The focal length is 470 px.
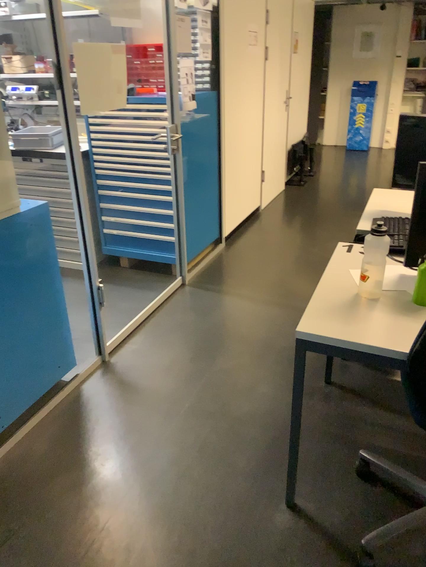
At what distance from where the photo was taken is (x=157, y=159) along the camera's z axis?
321 cm

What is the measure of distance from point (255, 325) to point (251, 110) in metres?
2.37

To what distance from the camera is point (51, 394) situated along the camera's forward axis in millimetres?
2232

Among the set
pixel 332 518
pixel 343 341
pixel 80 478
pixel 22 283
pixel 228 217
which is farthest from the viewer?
pixel 228 217

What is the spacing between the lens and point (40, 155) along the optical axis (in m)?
3.41

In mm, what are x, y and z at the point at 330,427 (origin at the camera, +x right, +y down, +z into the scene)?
(510, 648, 2027)

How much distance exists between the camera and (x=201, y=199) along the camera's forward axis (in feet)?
12.0

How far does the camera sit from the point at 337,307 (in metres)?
1.50

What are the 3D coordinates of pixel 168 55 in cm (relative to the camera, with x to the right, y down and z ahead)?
(-26, -133, 281)

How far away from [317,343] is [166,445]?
36.4 inches

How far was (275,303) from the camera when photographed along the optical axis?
10.1ft

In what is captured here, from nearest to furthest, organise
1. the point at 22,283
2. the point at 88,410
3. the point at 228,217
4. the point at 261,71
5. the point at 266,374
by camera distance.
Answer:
the point at 22,283
the point at 88,410
the point at 266,374
the point at 228,217
the point at 261,71

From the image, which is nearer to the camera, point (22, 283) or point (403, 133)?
point (22, 283)

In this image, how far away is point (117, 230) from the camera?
358 cm

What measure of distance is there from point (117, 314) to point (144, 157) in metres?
1.11

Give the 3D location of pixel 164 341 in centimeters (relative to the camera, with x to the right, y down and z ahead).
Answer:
(-28, 37, 271)

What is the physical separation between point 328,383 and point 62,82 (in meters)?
1.83

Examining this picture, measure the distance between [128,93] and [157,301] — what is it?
169cm

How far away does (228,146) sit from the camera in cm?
393

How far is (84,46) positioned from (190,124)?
1.20 meters

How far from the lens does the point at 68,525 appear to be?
5.36 ft

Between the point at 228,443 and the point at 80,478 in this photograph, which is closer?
the point at 80,478
